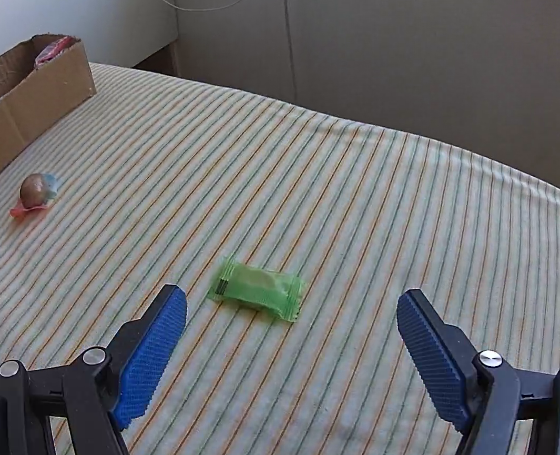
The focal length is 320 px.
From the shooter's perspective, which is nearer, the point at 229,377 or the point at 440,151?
the point at 229,377

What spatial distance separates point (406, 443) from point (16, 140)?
36.1 cm

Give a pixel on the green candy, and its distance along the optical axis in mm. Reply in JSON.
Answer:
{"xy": [255, 286], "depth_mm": 163}

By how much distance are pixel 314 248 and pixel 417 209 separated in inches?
2.90

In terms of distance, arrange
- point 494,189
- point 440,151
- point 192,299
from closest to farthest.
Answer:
point 192,299 < point 494,189 < point 440,151

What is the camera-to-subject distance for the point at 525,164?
49.3 cm

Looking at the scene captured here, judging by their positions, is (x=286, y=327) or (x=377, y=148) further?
(x=377, y=148)

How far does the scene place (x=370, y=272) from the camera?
172mm

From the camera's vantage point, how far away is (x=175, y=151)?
0.742 feet

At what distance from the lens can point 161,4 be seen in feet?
1.781

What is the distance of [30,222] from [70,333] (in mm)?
98

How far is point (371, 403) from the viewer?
130mm

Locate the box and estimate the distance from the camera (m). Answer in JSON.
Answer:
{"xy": [23, 109], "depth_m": 0.209}

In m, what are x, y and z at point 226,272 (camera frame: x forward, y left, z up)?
(0.171, 0.029, -0.024)

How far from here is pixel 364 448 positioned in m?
0.117

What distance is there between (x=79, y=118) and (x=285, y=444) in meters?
0.309

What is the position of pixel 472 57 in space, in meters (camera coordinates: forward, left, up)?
(0.410, -0.317, 0.274)

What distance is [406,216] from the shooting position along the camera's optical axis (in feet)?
0.627

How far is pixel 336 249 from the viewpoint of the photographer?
181 mm
